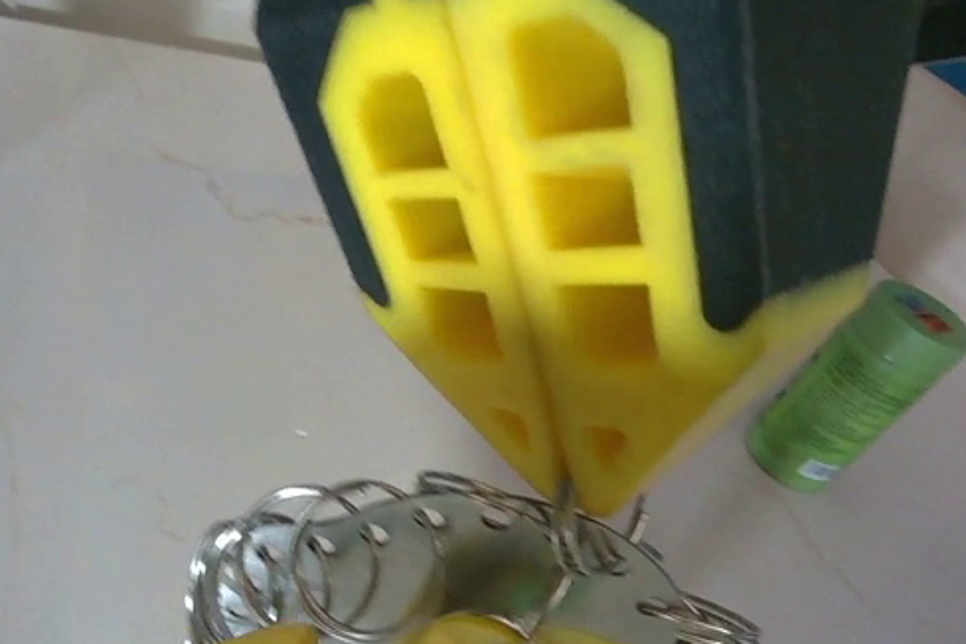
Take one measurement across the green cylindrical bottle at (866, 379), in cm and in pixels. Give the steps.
Real span ≈ 11.4 cm
Edge pixels: (775, 478), (939, 302)
Apparent span = √((939 − 775)² + (478 − 302)²) = 241 px
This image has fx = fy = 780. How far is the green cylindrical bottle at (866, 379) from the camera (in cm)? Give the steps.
Distance = focal length × real span / apparent span = 780 × 11.4 / 241 = 36.9 cm
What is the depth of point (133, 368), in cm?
33.0
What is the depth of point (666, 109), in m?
0.06
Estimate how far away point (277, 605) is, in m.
0.12
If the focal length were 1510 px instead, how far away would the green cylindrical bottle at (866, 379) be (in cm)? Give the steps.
Distance = focal length × real span / apparent span = 1510 × 11.4 / 241 = 71.4 cm
